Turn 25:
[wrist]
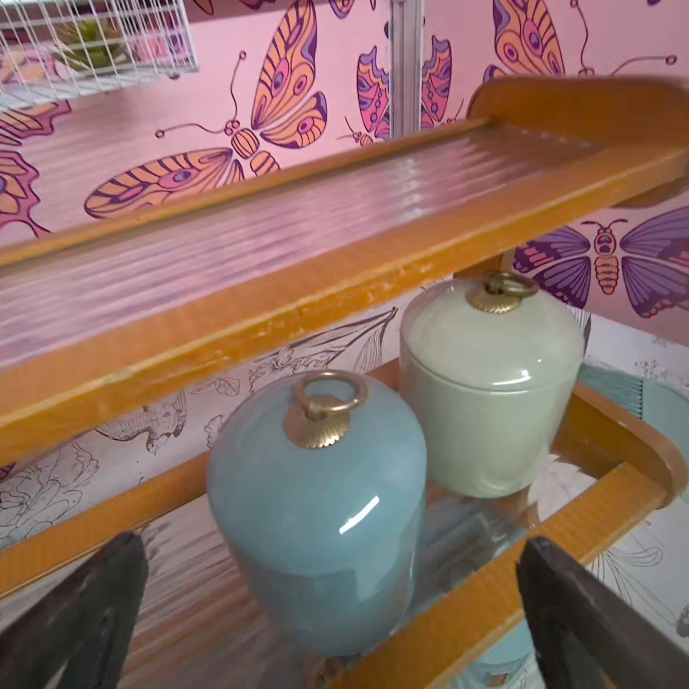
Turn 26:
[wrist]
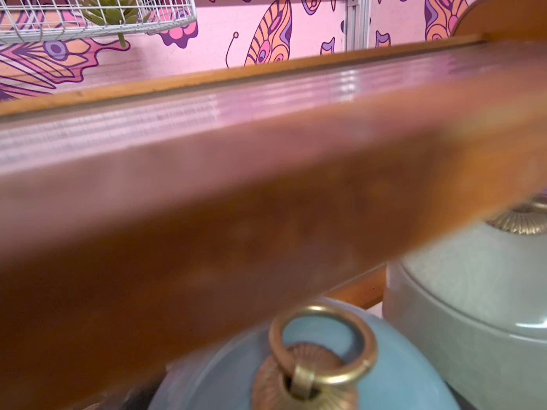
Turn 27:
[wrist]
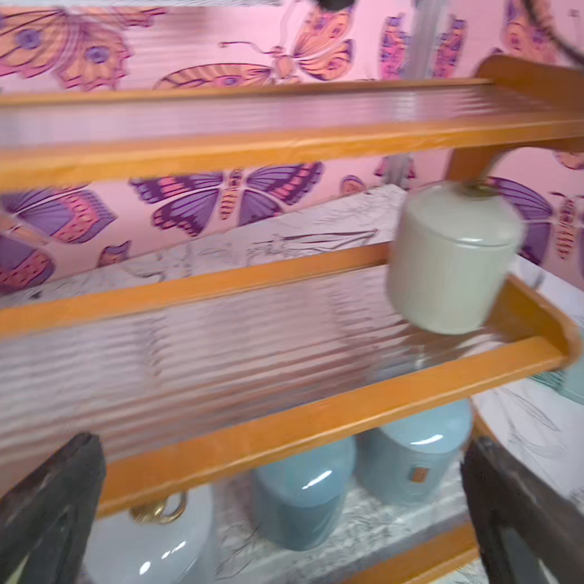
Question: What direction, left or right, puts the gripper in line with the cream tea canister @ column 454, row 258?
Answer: right

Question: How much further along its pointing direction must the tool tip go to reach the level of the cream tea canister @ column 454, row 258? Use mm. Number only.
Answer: 136

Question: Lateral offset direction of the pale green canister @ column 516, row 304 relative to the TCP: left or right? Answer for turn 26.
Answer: right

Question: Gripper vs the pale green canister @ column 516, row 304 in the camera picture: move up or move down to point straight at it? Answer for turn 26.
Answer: up

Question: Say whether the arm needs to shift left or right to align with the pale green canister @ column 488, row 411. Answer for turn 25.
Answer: right

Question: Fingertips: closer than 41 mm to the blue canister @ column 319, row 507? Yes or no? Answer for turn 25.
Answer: Yes.

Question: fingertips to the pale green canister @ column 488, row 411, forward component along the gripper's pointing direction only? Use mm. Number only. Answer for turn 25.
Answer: 63

